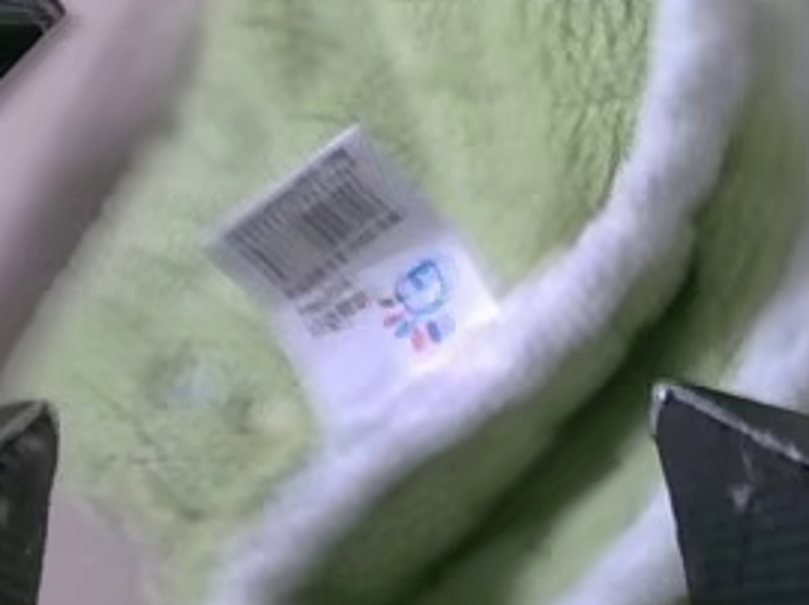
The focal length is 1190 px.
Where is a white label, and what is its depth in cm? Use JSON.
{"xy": [352, 262], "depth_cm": 18.1}
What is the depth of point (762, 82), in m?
0.13
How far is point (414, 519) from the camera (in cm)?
13.9
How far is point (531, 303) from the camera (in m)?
0.13
